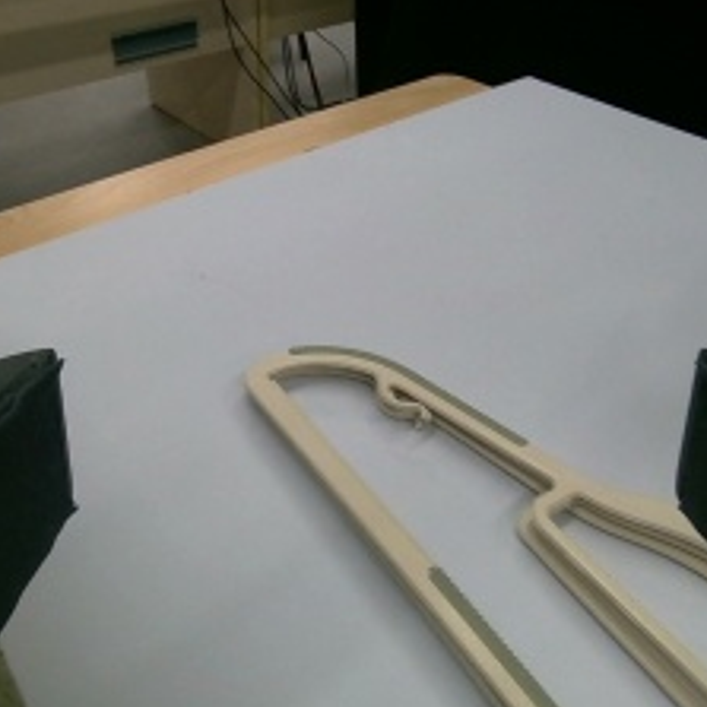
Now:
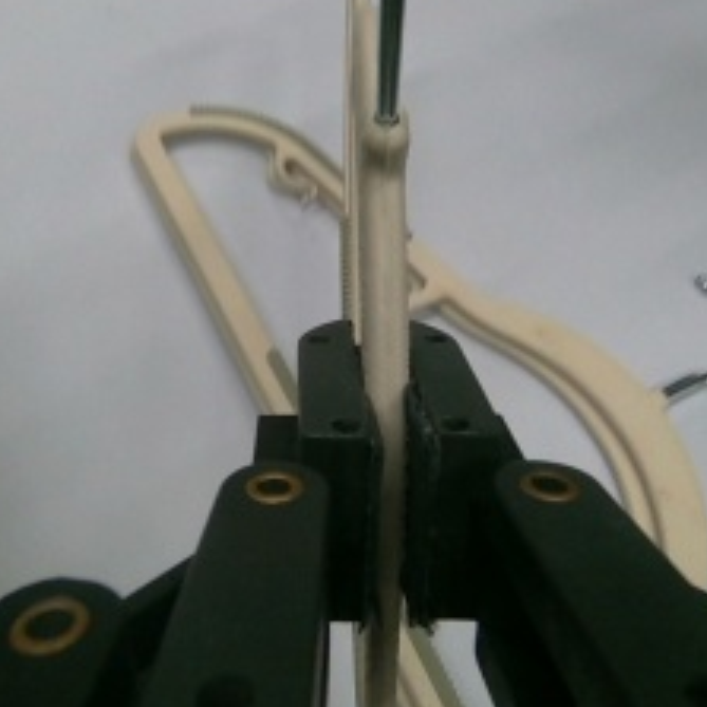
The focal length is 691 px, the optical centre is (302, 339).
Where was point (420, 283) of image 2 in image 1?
[544, 487]
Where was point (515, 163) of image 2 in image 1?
[593, 374]
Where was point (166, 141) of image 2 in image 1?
[279, 381]
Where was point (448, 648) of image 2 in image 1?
out of view
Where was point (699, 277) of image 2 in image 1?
out of view
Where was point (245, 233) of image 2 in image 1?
[370, 458]
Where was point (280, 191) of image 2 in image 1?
[392, 417]
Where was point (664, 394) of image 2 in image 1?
out of view
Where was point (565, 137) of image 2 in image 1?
[629, 348]
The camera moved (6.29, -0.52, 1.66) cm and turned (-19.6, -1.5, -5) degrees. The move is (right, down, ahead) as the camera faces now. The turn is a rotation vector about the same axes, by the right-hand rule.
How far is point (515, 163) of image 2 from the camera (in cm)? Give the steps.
Match in image 1: (593, 374)
Lens distortion: small
With the camera's turn undone = (593, 374) rotated by (19.6, 1.5, 5) degrees = (632, 159)
Shift in x = 632 - 515 = 117 px
Pixels from centre = 632 - 302 = 330 px
Depth = (focal length * move right - pixels from centre * move ahead) / shift = (691 * 6.29 - 330 * 1.66) / 117 = (4346.39 - 547.8) / 117 = 3798.59 / 117 = 32.5 cm
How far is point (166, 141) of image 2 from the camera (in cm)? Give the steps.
Match in image 1: (279, 381)
Lens distortion: small
With the camera's turn undone = (279, 381) rotated by (19.6, 1.5, 5) degrees = (304, 138)
Shift in x = 304 - 166 = 138 px
Pixels from centre = 304 - 302 = 2 px
Depth = (focal length * move right - pixels from centre * move ahead) / shift = (691 * 6.29 - 2 * 1.66) / 138 = (4346.39 - 3.32) / 138 = 4343.07 / 138 = 31.5 cm
